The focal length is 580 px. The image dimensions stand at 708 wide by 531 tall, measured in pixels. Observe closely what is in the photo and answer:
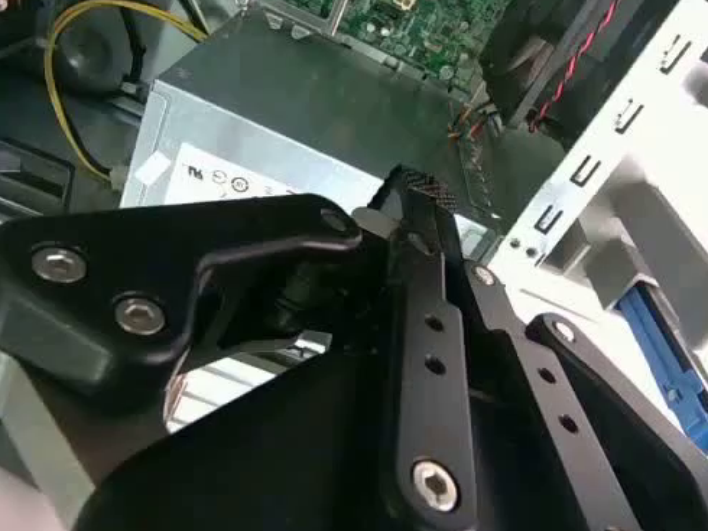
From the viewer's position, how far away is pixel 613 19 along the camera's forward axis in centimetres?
17.1

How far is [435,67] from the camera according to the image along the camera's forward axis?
1.070ft

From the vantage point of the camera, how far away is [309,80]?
0.264 meters

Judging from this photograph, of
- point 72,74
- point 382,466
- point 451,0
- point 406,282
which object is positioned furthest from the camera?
point 72,74

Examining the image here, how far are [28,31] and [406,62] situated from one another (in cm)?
20.6

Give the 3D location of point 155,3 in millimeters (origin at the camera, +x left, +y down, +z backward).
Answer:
(114, -150, -325)

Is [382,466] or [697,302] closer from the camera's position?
[382,466]

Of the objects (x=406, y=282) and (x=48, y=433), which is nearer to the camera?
(x=48, y=433)

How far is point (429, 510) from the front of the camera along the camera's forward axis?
61 mm

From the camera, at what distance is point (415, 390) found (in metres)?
0.077

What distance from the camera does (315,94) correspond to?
9.98 inches

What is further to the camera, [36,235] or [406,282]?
[406,282]

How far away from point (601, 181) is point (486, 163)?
8.4 cm

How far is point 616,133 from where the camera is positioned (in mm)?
182

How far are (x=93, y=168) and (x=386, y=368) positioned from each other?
26.3cm

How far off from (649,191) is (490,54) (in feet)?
0.558

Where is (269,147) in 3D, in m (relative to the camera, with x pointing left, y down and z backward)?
(0.031, -0.044, -0.213)

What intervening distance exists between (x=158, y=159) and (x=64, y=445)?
0.555 feet

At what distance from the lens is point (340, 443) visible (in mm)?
75

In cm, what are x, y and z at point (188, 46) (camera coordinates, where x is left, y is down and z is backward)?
(9.9, -13.1, -34.0)

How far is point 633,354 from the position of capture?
18.32 inches

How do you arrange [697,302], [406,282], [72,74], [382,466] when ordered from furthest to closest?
1. [72,74]
2. [697,302]
3. [406,282]
4. [382,466]
